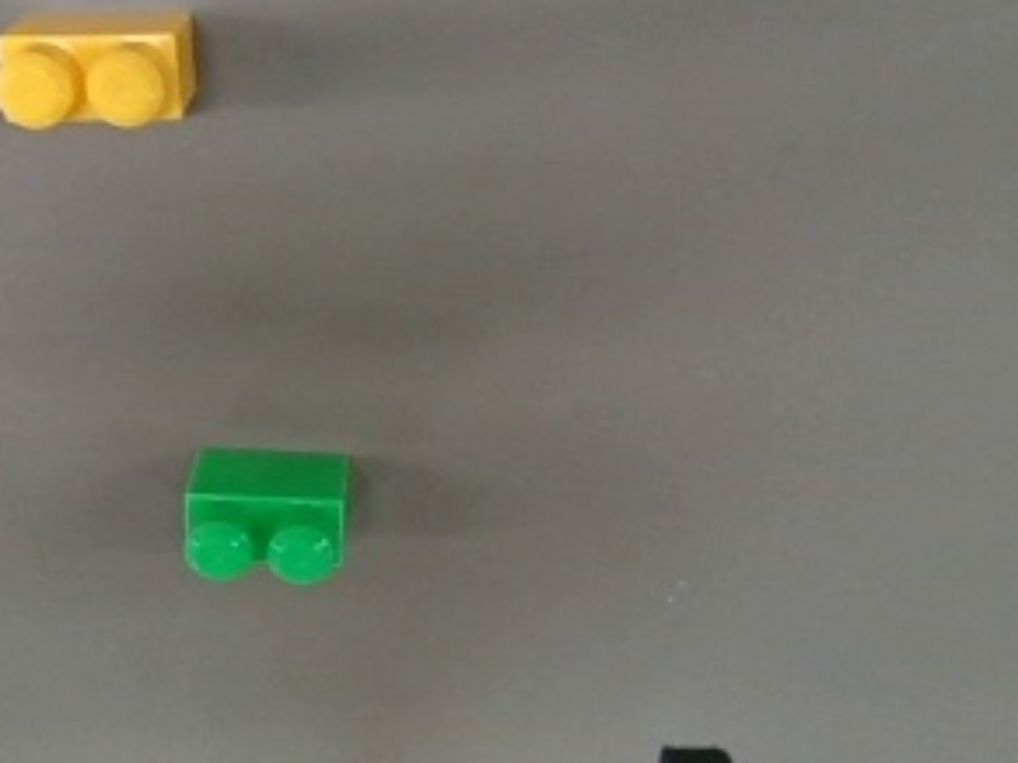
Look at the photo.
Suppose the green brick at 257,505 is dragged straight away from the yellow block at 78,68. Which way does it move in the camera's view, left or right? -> Right
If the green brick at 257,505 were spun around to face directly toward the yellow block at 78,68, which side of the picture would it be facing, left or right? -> Left
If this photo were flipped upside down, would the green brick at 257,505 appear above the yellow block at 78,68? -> Yes
